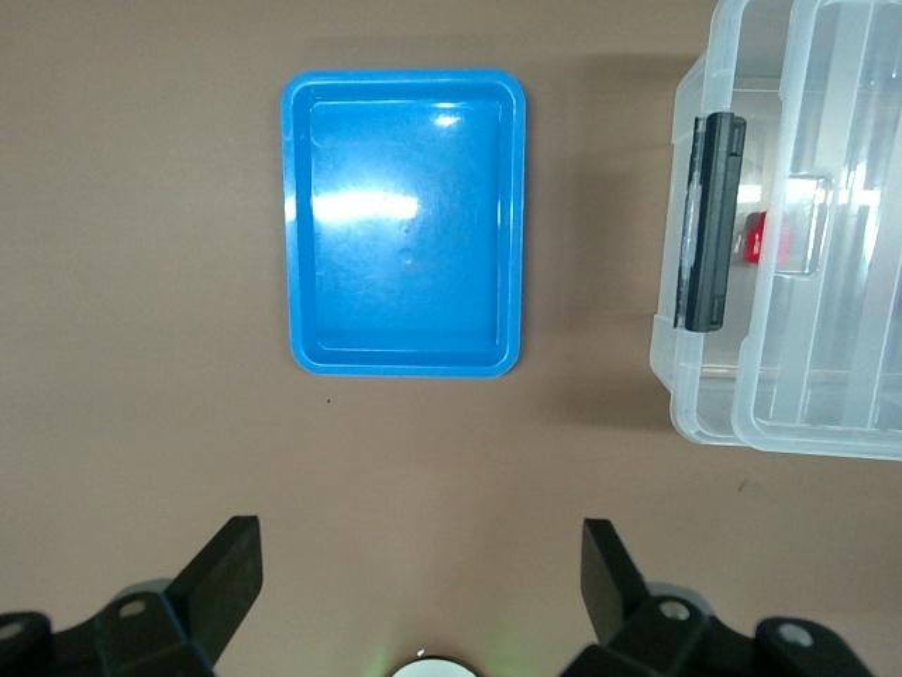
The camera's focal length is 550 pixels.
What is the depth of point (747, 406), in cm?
48.8
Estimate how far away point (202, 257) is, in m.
0.650
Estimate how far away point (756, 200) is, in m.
0.609
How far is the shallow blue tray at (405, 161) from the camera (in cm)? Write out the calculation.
Physical size ≈ 33.0 cm
Opposite edges: (403, 72), (403, 374)
Apparent size = 374 - 72 = 302 px
Depth = focal length × physical size / apparent size = 550 × 33.0 / 302 = 60.1 cm
